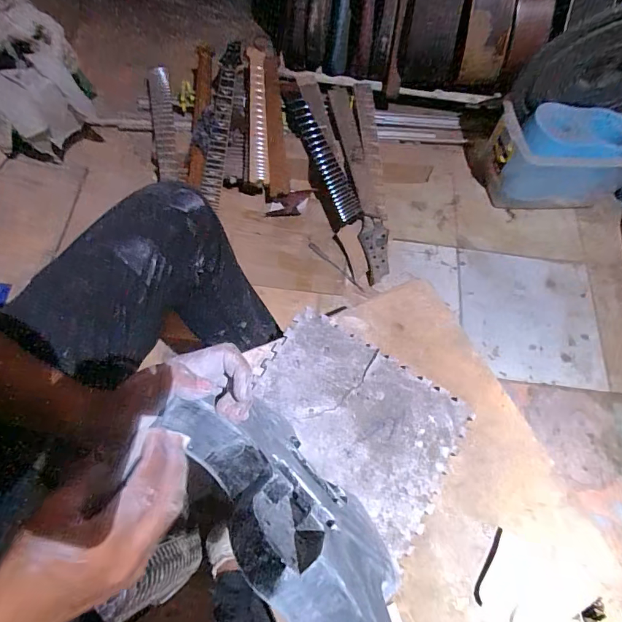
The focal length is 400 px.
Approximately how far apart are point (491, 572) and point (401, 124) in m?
1.287

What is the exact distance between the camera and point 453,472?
0.565m

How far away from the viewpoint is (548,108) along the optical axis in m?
1.160

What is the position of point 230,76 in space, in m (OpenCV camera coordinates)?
(-0.250, -0.725, 1.240)

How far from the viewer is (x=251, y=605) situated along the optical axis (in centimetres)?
52.1

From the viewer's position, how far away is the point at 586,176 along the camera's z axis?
3.763ft

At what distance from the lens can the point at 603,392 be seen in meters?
1.062

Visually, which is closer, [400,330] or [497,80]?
[400,330]

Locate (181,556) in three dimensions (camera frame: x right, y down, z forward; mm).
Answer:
(-206, 392, 623)

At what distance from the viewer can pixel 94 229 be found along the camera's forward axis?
460mm

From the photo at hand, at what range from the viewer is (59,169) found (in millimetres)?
1170

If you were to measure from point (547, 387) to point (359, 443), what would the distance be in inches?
29.04

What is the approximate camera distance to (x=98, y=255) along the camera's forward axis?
456mm

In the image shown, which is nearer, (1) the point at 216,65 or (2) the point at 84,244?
(2) the point at 84,244

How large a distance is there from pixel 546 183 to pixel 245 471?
1260 millimetres

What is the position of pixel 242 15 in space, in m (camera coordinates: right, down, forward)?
(-0.226, -0.972, 1.317)

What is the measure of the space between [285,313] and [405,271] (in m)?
0.366

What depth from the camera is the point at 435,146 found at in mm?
1360

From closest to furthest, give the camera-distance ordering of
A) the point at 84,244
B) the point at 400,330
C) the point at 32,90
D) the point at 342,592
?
the point at 342,592 → the point at 84,244 → the point at 400,330 → the point at 32,90

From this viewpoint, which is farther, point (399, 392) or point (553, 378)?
point (553, 378)

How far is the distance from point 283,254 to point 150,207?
0.670 meters

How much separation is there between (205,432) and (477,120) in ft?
4.677

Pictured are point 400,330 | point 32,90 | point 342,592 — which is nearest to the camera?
point 342,592
